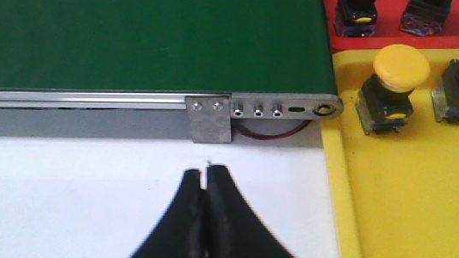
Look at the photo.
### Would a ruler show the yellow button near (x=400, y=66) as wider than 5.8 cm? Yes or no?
no

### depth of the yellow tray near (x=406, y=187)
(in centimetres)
about 32 cm

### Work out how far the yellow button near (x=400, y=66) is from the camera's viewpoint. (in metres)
about 0.30 m

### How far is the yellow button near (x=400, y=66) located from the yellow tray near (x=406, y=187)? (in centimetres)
about 10 cm

